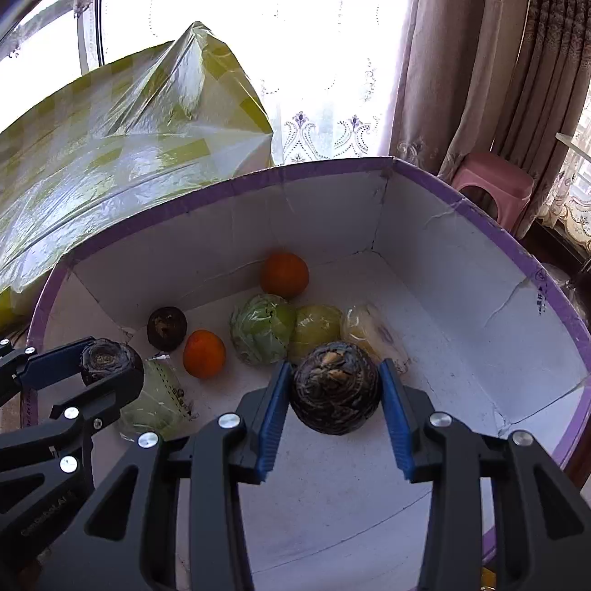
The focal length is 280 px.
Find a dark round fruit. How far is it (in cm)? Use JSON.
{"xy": [336, 394], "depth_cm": 10.2}
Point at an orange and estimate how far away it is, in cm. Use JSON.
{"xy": [204, 352], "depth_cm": 18.9}
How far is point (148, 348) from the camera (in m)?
0.215
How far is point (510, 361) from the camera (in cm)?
18.5
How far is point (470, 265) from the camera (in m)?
0.204
